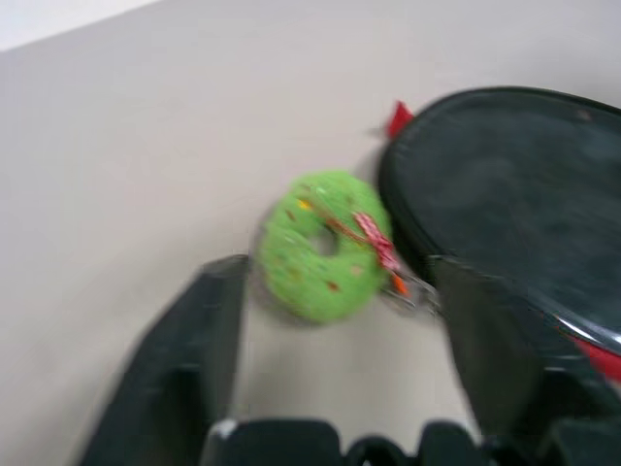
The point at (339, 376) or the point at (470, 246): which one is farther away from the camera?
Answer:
point at (470, 246)
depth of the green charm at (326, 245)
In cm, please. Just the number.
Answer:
18.4
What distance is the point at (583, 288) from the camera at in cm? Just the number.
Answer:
15.9
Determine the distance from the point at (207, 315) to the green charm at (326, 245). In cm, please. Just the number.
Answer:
11.5
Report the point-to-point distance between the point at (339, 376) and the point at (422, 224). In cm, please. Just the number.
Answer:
7.7
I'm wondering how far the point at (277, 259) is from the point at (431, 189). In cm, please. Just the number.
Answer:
9.0
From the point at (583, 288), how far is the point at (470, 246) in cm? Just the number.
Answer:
4.8
